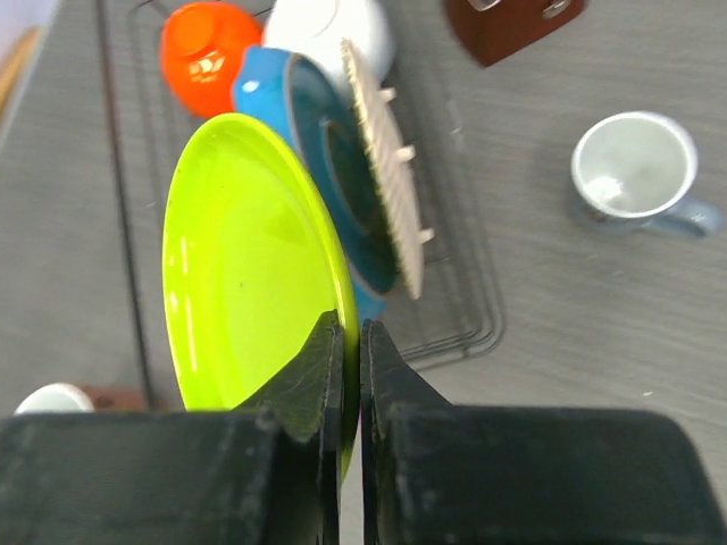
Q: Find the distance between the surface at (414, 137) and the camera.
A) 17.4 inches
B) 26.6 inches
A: A
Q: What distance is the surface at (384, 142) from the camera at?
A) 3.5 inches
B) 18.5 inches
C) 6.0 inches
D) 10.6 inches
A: D
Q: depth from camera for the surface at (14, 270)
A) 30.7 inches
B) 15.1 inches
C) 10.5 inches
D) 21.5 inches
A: D
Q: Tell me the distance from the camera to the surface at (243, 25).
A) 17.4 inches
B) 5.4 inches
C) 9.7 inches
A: A
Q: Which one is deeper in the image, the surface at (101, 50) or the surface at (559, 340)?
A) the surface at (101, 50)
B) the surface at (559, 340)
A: A
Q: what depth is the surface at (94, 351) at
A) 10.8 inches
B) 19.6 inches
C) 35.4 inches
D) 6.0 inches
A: B
